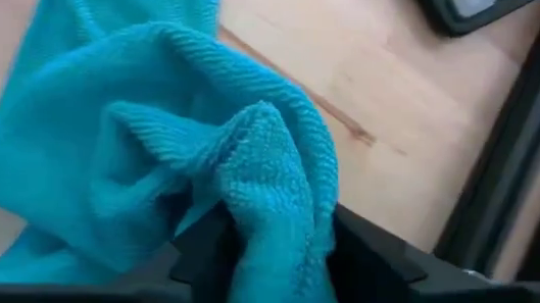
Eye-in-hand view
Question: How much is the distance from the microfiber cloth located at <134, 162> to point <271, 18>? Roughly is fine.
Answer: About 10 cm.

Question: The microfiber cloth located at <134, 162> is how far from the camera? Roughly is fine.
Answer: About 11 cm.

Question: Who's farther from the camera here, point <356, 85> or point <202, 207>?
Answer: Point <356, 85>.

